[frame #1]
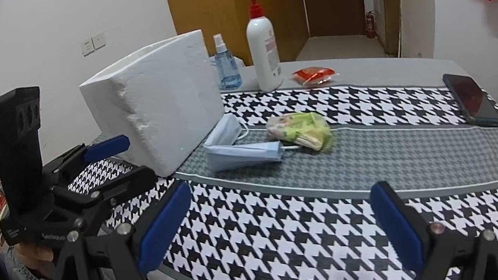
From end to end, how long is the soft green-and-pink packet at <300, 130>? Roughly 8.8 centimeters.
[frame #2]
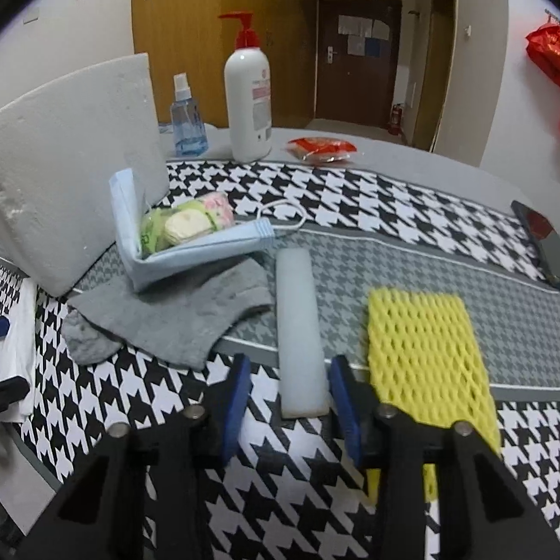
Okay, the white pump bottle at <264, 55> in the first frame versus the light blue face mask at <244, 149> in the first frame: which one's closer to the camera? The light blue face mask.
